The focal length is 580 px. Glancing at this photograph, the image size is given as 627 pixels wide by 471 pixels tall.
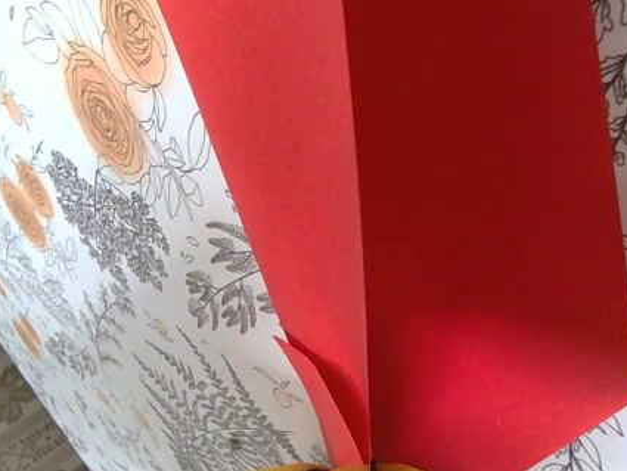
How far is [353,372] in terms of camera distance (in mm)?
141

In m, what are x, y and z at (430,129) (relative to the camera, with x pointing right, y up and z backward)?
(0.017, 0.015, -0.084)

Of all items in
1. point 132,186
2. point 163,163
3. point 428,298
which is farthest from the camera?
point 132,186

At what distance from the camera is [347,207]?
11.6cm

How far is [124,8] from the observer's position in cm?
14.8

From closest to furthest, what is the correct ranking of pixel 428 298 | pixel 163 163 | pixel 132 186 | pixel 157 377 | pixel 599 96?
pixel 599 96 → pixel 428 298 → pixel 163 163 → pixel 132 186 → pixel 157 377

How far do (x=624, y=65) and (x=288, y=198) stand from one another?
0.248ft

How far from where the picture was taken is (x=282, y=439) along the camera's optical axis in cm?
20.5

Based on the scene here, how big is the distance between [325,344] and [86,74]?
0.354 ft

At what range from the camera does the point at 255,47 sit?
0.116 metres

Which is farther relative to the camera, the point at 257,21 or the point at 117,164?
the point at 117,164

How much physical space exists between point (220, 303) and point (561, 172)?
0.130 meters

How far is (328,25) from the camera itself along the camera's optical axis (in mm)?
99

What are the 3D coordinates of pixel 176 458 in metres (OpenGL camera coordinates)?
(-0.078, -0.127, -0.328)

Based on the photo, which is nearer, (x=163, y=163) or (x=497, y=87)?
(x=497, y=87)

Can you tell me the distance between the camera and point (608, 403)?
9.2 cm

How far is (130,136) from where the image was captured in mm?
178

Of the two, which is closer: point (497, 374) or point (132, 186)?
point (497, 374)

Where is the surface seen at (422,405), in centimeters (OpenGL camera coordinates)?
(2.0, -3.1, -10.1)

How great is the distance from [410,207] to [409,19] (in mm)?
27

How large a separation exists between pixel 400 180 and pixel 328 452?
4.89 inches

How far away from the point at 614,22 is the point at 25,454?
748 mm

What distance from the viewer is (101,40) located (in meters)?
0.164
